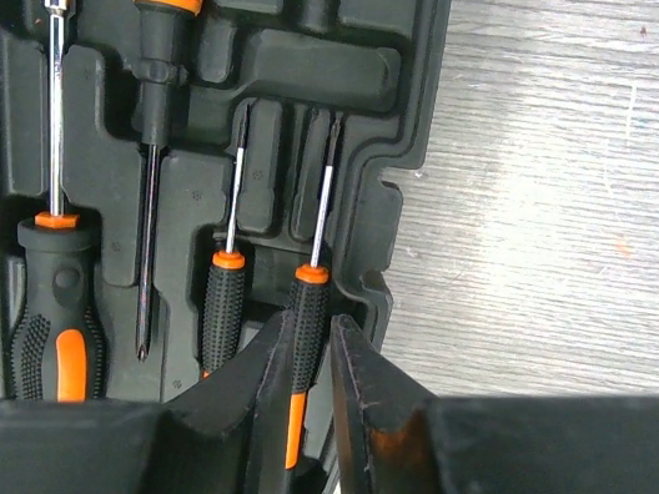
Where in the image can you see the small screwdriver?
[312, 300]

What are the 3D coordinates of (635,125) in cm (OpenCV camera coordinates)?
(10.5, -4.1, 17.0)

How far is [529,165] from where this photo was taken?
0.176 meters

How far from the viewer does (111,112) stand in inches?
6.34

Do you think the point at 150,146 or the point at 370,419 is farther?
the point at 150,146

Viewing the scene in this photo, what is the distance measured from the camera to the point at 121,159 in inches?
6.37

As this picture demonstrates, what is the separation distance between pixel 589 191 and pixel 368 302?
0.090m

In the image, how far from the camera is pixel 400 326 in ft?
0.641

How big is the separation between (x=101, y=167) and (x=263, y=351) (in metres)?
0.097

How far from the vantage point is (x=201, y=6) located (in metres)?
0.154

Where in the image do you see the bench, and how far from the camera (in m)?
(549,210), 0.179 m

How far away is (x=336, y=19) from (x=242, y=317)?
0.103 metres

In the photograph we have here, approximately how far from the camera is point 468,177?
17.9 cm

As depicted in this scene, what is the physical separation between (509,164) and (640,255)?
2.35 inches

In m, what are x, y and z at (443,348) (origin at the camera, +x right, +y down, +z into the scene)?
(0.046, 0.041, 0.196)

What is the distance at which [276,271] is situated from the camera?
0.176 m

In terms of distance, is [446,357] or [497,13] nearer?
[497,13]

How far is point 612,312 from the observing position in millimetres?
187

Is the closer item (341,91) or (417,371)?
(341,91)
